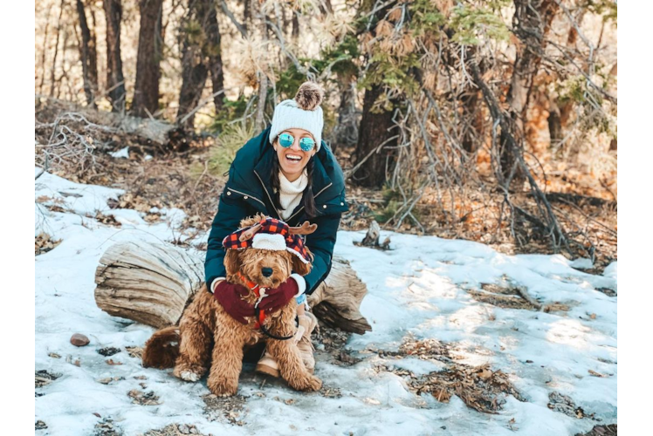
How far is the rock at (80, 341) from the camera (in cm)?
364.6
